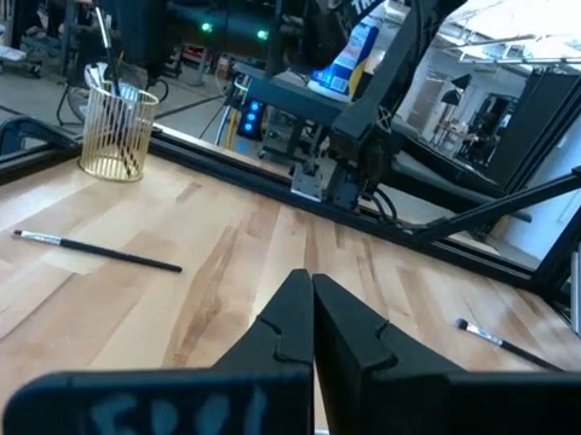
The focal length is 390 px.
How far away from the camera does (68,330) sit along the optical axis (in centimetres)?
25.2

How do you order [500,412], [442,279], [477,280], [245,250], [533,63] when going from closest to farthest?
[500,412], [245,250], [442,279], [477,280], [533,63]

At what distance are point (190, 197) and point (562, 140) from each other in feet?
12.967

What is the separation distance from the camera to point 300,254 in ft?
1.557

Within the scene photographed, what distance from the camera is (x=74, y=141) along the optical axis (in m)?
0.471

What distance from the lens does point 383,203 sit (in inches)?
28.46

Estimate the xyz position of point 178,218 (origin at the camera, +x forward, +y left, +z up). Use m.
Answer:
(0.446, 0.129, -0.001)

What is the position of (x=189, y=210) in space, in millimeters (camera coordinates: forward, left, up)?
(472, 123, 8)

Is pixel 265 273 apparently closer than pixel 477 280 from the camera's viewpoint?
Yes

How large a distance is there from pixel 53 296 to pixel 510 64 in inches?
178.51

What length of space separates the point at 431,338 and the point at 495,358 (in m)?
0.077

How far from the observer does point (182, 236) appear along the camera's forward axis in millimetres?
412

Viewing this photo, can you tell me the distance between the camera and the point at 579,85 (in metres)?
3.323

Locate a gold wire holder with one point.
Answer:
(116, 131)

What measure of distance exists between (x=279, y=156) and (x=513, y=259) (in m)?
2.916

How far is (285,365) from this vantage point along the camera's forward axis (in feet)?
0.193

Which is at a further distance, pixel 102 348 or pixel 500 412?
pixel 102 348

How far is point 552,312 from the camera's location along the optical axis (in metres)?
0.600
